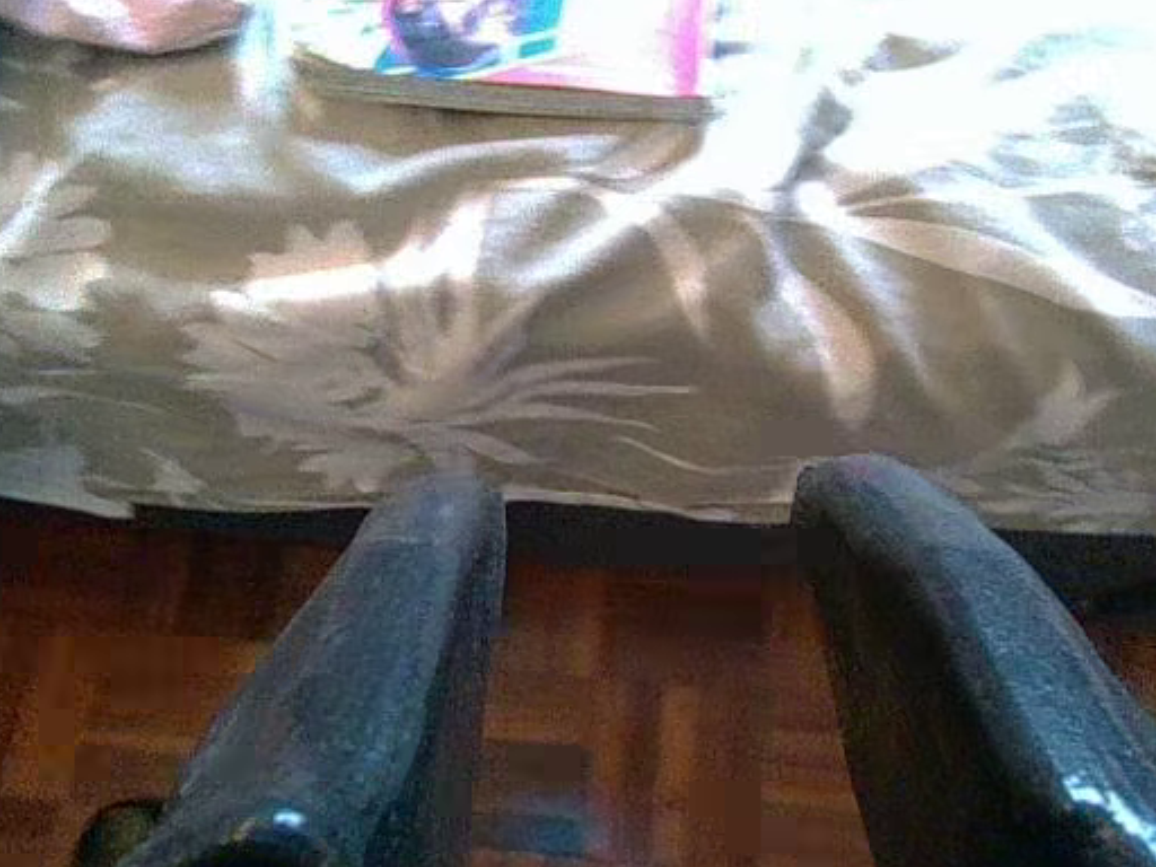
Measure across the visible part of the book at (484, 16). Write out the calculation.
True size ~ 14.8 cm
Opposite edges: (296, 16), (707, 16)
Size in the image = 707 - 296 = 411 px
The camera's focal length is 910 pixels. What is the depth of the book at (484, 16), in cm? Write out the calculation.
Depth = focal length * true size / size in the image = 910 * 14.8 / 411 = 32.8 cm
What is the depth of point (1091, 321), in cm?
34.5
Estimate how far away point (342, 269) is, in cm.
33.6
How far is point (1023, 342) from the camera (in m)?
0.35
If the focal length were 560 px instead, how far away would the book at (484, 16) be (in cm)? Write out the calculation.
Depth = focal length * true size / size in the image = 560 * 14.8 / 411 = 20.2 cm
